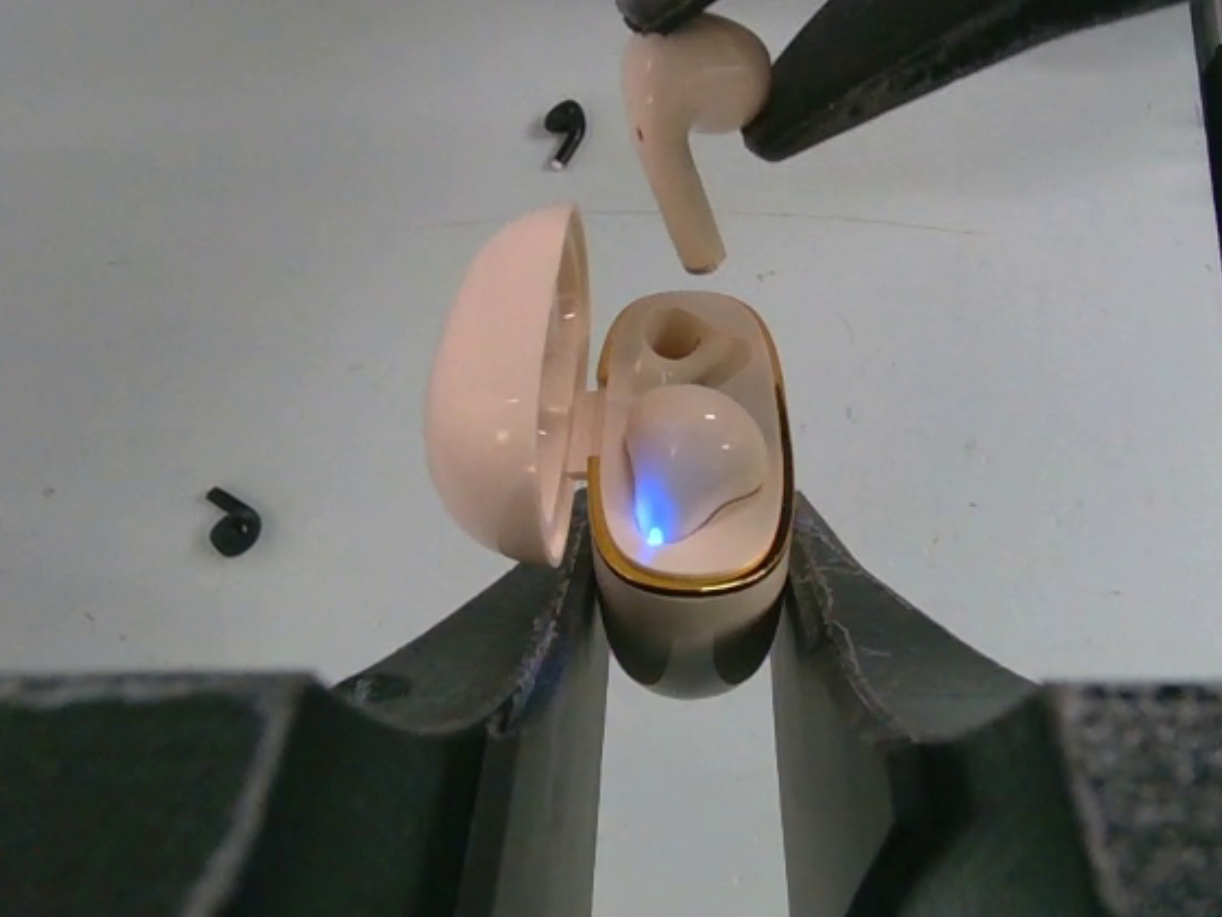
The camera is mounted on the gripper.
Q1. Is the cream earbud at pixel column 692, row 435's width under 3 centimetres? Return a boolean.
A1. true

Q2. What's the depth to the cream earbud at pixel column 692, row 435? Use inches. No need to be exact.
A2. 4 inches

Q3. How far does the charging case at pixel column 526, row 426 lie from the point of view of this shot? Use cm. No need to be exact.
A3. 9 centimetres

